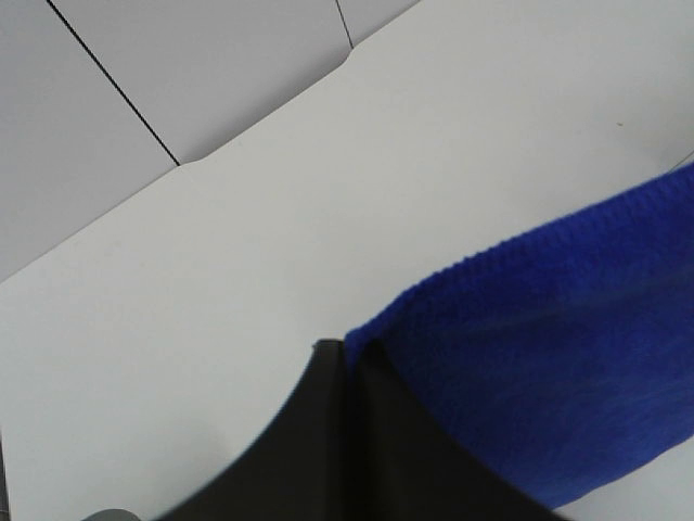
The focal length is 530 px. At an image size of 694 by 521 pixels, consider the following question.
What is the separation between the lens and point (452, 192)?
2.430 ft

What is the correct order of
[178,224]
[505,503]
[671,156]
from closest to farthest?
1. [505,503]
2. [671,156]
3. [178,224]

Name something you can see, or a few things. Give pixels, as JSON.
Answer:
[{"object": "towel", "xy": [542, 368]}]

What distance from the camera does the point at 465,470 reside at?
0.228 feet

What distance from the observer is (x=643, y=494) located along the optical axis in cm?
48.2

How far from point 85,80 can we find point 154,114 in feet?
0.367

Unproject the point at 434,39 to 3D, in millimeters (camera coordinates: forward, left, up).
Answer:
(954, -158, 349)

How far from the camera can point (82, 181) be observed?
0.857m

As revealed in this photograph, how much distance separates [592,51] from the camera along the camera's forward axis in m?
0.817

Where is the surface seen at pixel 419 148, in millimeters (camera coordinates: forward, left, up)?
(809, -112, 134)

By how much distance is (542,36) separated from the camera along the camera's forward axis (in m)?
0.872

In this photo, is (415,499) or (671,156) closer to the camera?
(415,499)

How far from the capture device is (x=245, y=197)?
2.821 ft

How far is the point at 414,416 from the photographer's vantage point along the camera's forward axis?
3.34 inches

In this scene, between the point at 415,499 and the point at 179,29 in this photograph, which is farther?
the point at 179,29

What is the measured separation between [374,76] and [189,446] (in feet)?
2.152

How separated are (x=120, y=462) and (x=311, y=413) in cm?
66.9

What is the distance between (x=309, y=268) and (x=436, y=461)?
2.192 feet
